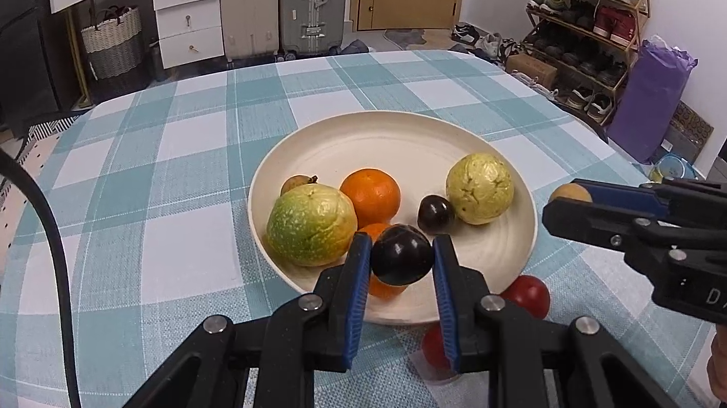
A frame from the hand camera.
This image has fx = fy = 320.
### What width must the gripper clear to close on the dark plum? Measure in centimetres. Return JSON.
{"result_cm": 2.4}

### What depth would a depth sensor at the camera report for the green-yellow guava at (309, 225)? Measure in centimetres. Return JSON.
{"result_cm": 15.4}

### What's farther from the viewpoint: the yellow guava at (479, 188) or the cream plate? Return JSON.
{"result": "cream plate"}

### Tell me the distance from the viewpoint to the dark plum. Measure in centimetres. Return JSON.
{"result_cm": 11.0}

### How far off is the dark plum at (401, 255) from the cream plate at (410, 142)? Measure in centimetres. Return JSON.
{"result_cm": 18.5}

